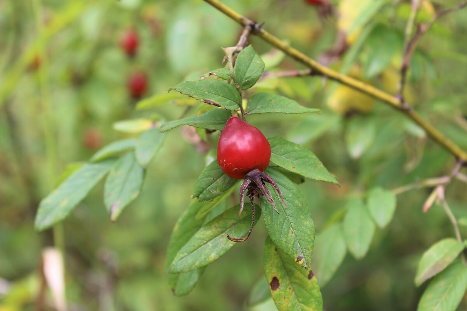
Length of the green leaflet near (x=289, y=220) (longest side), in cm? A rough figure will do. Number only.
3

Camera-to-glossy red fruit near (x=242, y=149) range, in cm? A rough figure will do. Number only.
19

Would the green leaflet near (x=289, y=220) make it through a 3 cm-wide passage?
yes

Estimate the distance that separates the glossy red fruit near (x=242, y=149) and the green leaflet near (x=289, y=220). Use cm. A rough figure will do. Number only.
3

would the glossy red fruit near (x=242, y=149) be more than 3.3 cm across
no

